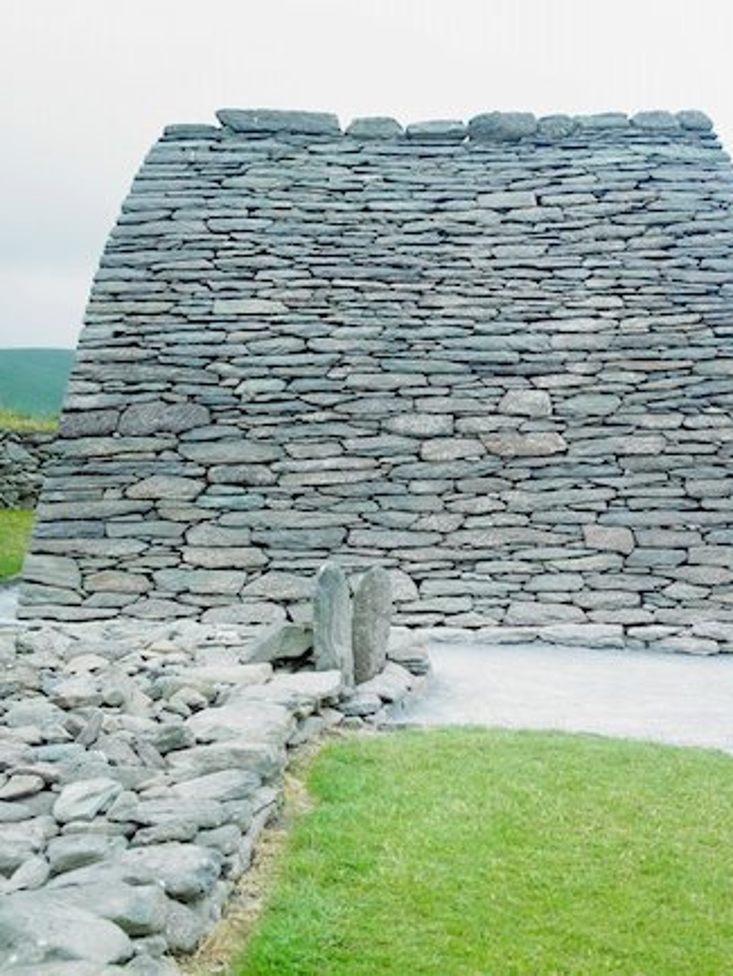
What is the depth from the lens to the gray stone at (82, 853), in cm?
428.5
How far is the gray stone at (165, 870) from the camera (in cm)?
425.4
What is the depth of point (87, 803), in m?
4.814
